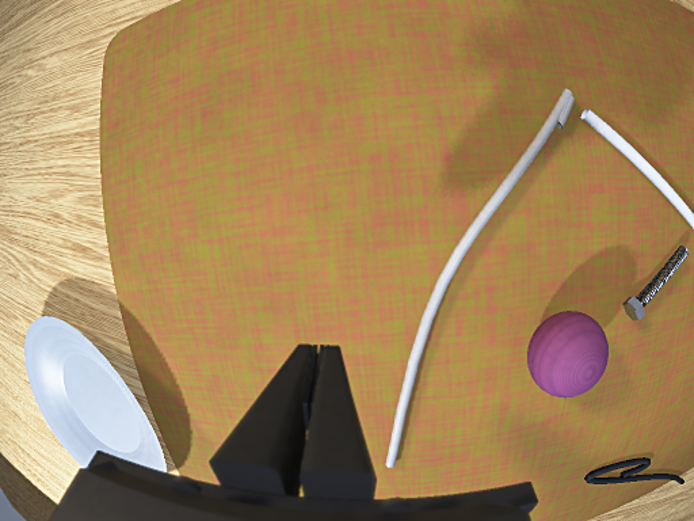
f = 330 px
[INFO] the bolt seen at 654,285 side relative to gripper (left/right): right
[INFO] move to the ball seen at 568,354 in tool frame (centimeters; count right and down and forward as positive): +9.6, +1.2, +0.9
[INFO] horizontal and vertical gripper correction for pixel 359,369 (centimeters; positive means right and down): +1.3, +4.4
